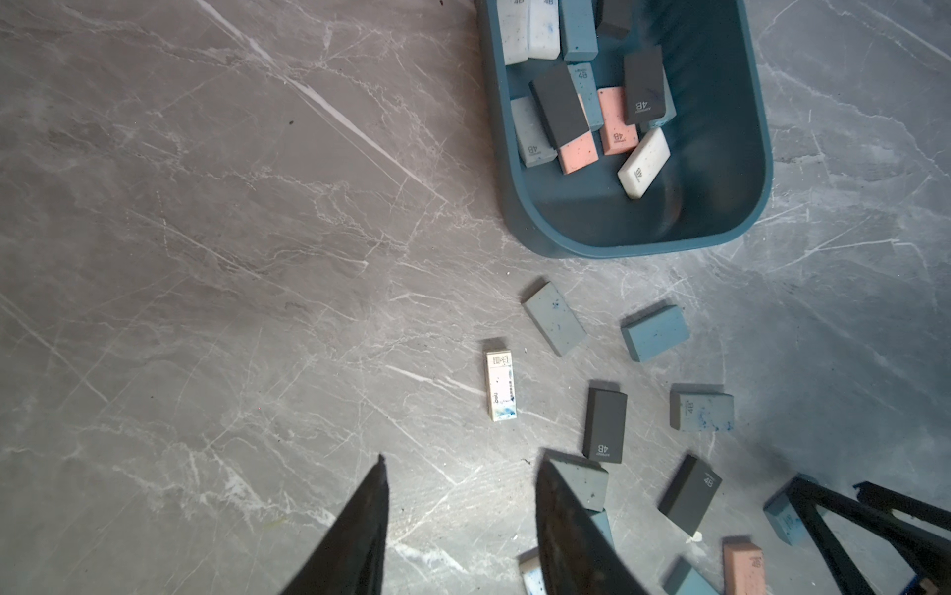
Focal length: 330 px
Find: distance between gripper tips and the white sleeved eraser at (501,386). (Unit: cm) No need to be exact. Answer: 13
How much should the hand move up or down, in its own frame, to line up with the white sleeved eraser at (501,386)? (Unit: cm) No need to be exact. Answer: down 6
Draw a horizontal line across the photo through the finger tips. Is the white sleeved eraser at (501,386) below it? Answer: no
